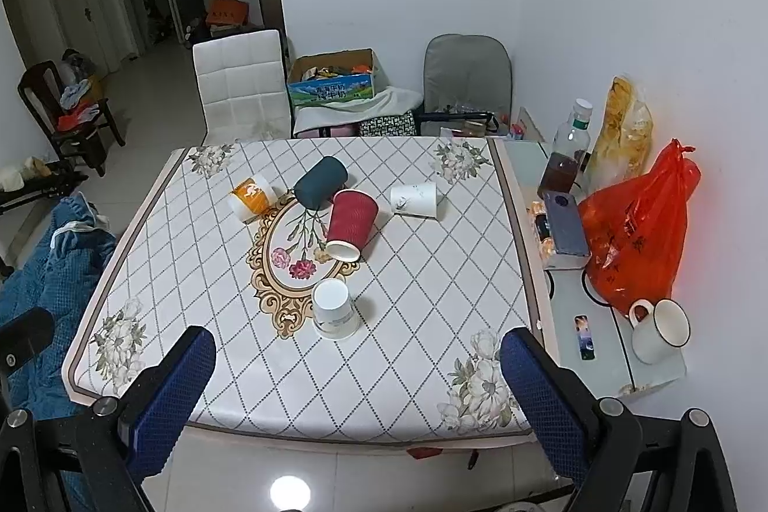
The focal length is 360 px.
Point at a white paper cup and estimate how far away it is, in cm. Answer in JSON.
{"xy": [415, 199], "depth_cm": 73.8}
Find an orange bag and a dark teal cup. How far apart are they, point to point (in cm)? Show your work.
Orange bag: at (636, 234), depth ≈ 49.0 cm
Dark teal cup: at (319, 182), depth ≈ 74.6 cm
Difference across the image ≈ 57.5 cm
Depth difference = 74.6 - 49.0 = 25.6 cm
Total distance = √(difference across the image² + depth difference²) = √(57.5² + 25.6²) = 62.9 cm
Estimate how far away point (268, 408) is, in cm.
51.2
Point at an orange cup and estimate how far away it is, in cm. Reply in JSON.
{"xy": [252, 196], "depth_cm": 75.0}
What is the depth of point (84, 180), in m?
2.187
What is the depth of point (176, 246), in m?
0.737
